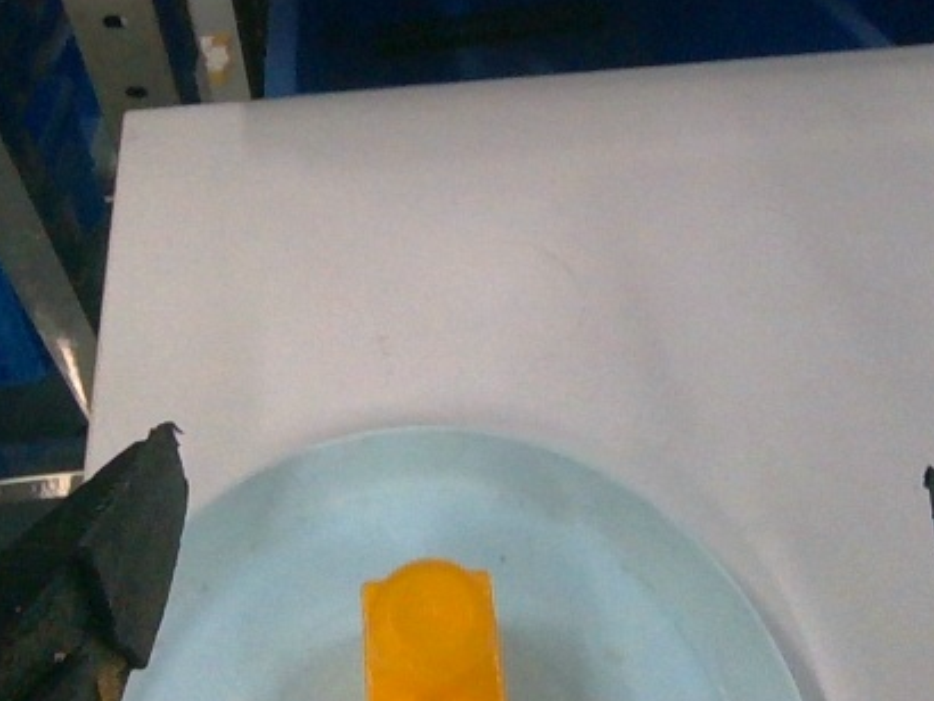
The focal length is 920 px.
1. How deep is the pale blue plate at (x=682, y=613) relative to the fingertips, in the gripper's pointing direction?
9 centimetres
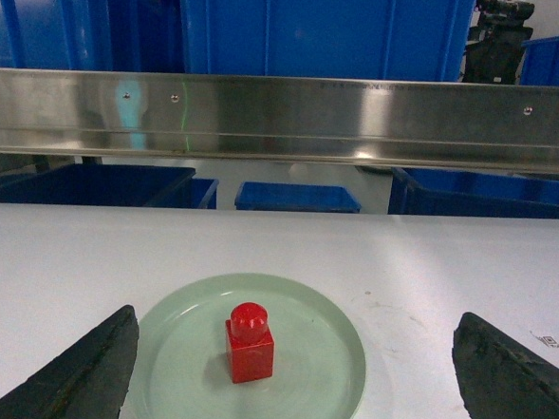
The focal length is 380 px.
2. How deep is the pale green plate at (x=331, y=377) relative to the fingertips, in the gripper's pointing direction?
13 centimetres
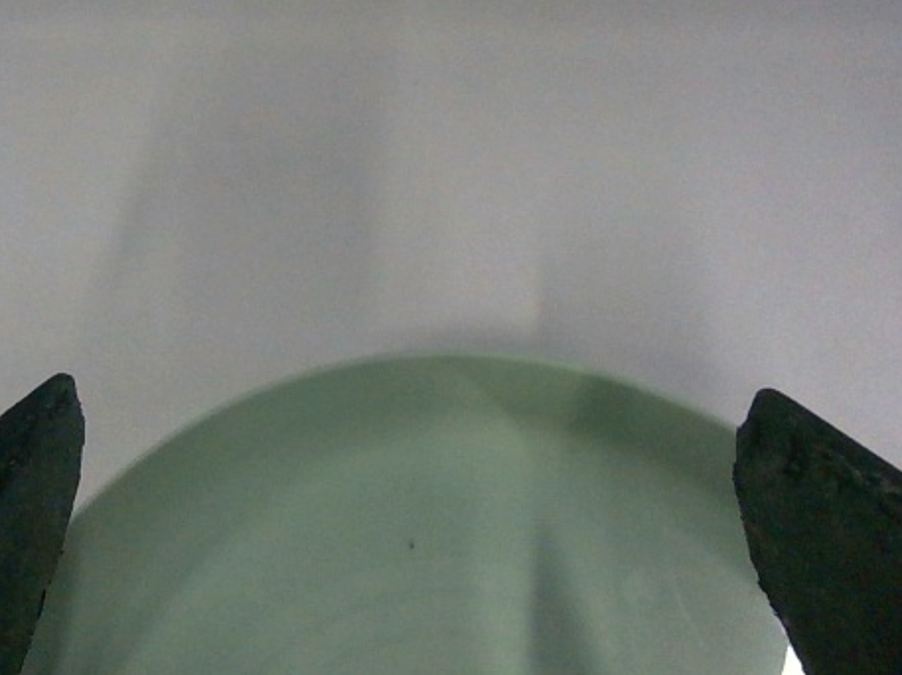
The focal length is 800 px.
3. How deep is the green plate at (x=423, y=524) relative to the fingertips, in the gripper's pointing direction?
3 centimetres
